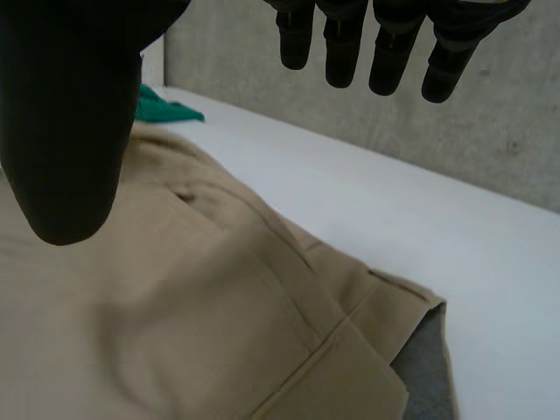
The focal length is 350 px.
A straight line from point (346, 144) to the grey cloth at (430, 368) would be 49.5 centimetres long.
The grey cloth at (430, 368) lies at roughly 22.0 centimetres from the camera.
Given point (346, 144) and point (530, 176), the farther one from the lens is point (346, 144).
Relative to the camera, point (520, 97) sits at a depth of 49.6 centimetres.
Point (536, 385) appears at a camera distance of 22.3 centimetres.
